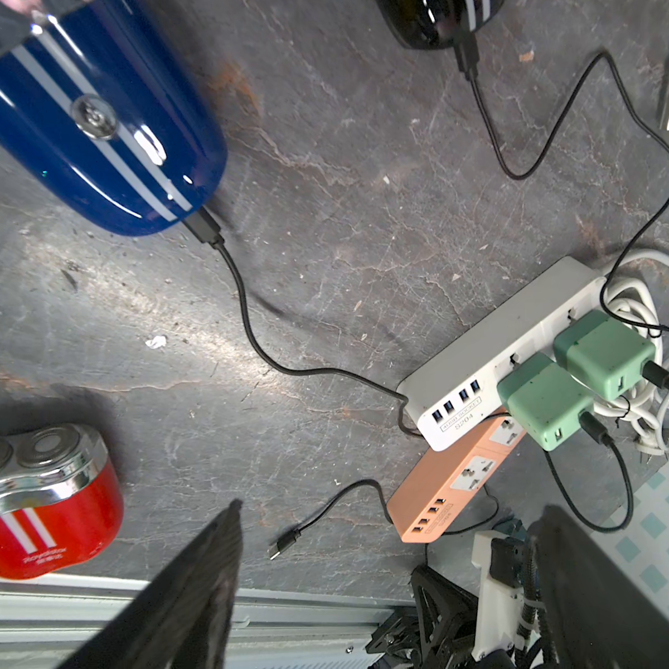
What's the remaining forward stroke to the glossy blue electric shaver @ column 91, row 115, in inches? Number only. 2.1
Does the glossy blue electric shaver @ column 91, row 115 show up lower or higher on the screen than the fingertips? higher
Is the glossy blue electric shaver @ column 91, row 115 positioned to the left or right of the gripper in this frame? left
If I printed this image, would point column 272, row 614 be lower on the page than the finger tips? yes
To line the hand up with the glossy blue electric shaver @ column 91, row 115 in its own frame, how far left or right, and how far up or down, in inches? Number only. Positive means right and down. -3.2, -3.5
